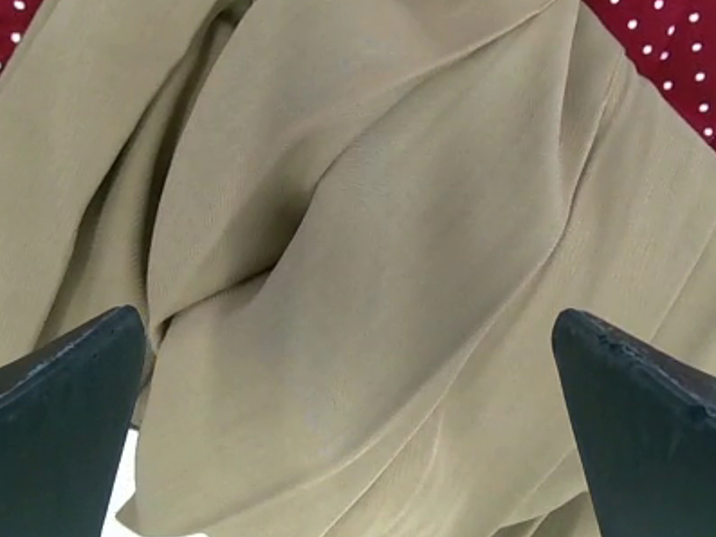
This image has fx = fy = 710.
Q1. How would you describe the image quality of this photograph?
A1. Somewhat soft, with low resolution.

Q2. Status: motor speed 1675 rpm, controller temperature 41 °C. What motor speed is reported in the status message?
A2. 1675 rpm

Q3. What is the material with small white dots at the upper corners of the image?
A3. It appears to be a dark red fabric with a polka-dot pattern.

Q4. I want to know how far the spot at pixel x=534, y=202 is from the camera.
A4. about 213 mm

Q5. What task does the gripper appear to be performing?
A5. The gripper appears to be positioned to grasp or handle a piece of cloth.

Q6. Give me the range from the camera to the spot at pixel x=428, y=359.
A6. about 212 mm

